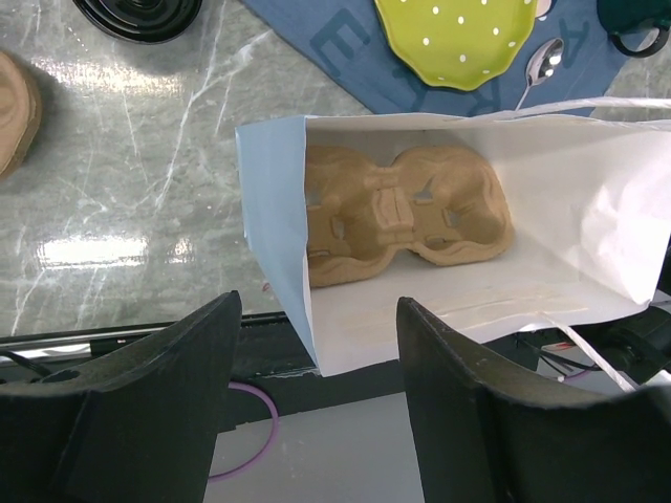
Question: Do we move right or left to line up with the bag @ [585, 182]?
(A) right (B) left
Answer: (A) right

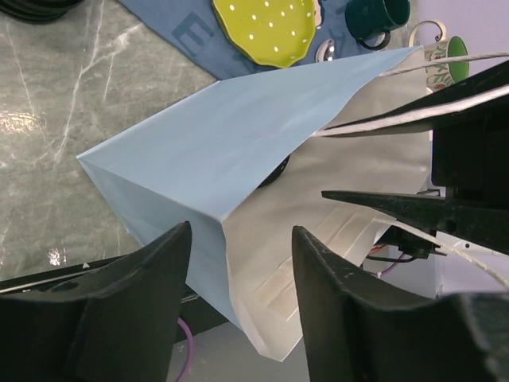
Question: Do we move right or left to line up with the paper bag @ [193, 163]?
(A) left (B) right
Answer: (A) left

